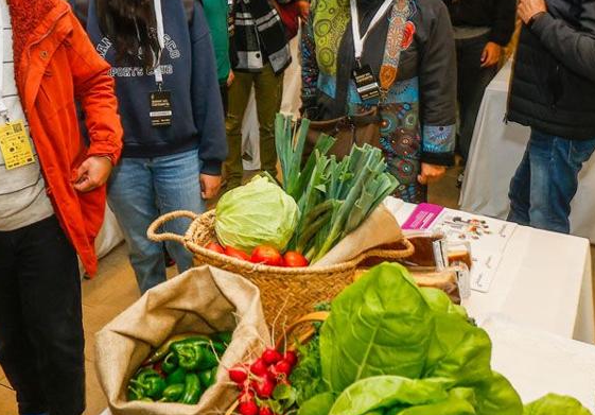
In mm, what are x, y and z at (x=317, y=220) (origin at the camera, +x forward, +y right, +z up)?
(1461, 48, -28)

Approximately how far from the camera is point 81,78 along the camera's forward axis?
6.16 feet

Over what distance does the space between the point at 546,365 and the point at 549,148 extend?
5.10 feet

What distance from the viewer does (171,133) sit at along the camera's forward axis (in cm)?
218

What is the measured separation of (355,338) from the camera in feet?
2.81

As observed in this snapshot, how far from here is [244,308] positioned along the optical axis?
118 centimetres

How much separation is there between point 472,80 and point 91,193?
2.63 meters

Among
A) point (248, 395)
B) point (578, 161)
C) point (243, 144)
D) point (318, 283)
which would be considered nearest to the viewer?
point (248, 395)

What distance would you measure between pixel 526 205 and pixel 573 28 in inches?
37.3

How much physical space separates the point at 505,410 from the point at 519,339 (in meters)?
0.59

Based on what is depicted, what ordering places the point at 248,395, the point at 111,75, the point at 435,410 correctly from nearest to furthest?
the point at 435,410, the point at 248,395, the point at 111,75

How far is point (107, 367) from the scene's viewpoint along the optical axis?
109cm

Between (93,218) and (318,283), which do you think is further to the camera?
(93,218)

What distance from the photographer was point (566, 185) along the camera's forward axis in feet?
8.81

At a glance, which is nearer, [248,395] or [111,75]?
[248,395]

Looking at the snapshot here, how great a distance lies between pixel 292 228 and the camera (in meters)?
1.43

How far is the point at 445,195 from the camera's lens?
412 centimetres

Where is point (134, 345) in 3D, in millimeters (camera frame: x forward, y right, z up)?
(1149, -280, -239)

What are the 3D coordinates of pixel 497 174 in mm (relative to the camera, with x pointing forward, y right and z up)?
(3577, 1126, 184)

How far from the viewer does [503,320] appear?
1.48 metres

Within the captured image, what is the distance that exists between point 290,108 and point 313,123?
2.58 metres

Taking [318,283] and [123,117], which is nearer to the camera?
[318,283]

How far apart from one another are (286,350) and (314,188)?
48 cm
